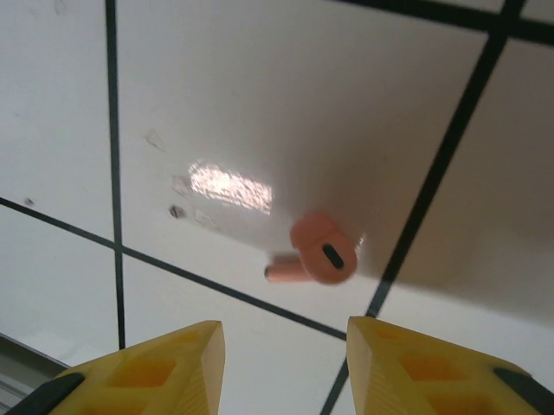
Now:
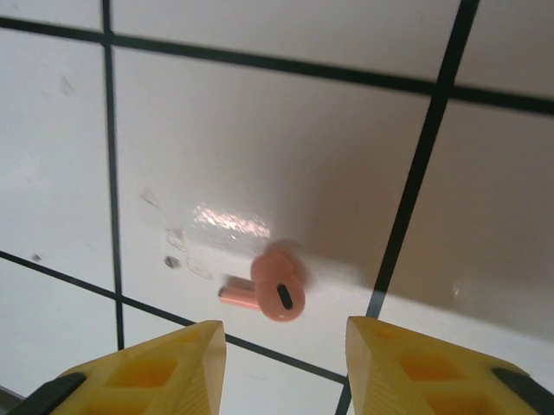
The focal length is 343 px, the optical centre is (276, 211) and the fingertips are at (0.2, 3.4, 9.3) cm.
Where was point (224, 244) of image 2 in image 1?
[233, 195]
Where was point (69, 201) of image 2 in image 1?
[64, 140]
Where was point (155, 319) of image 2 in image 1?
[157, 271]
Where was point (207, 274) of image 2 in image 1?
[213, 226]
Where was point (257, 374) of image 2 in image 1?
[261, 330]
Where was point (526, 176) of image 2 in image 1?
out of view
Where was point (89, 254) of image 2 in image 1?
[87, 200]
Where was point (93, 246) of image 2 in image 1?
[90, 191]
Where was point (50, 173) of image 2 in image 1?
[42, 107]
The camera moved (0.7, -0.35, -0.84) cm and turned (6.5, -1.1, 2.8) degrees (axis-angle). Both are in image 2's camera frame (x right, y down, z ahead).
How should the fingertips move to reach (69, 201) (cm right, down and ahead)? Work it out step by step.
In image 1: (64, 140)
Lens distortion: small
Corrected for the turn = (64, 140) rotated by (-6.5, 1.1, -2.8) degrees = (74, 190)
Disparity in y = 190 - 201 = -11 px
Pixels from centre = 190 - 211 = -21 px
Depth = (focal length × move down - pixels from centre × move ahead) / disparity = (343 × (-0.35) - (-21) × (-0.84)) / (-11) = (-120.05 - 17.64) / (-11) = -137.69 / (-11) = 12.5 cm
Right of the camera = (x - centre x) × depth / focal length = (69 - 276) × 12.5 / 343 = -7.5 cm
Down from the camera = (y - centre y) × depth / focal length = (201 - 211) × 12.5 / 343 = -0.4 cm
From the fingertips = (right, down, depth) - fingertips = (-7.5, -0.4, 12.5) - (0.2, 3.4, 9.3) = (-7.7, -3.8, 3.2) cm
If I closed now, would that point be between the fingertips? no
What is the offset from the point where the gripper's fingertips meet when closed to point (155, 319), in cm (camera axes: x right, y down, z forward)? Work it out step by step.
In image 1: (157, 271)
Lens distortion: small
Corrected for the turn = (157, 271) rotated by (-6.5, 1.1, -2.8) degrees = (165, 317)
Disparity in x = 165 - 155 = 10 px
Pixels from centre = 165 - 276 = -111 px
Depth = (focal length × move right - pixels from centre × move ahead) / disparity = (343 × 0.7 - (-111) × (-0.84)) / 10 = (240.1 - 93.24) / 10 = 146.86 / 10 = 14.7 cm
Right of the camera = (x - centre x) × depth / focal length = (155 - 276) × 14.7 / 343 = -5.2 cm
Down from the camera = (y - centre y) × depth / focal length = (319 - 211) × 14.7 / 343 = 4.6 cm
From the fingertips = (right, down, depth) - fingertips = (-5.2, 4.6, 14.7) - (0.2, 3.4, 9.3) = (-5.4, 1.2, 5.4) cm
If I closed now, would that point be between the fingertips? no
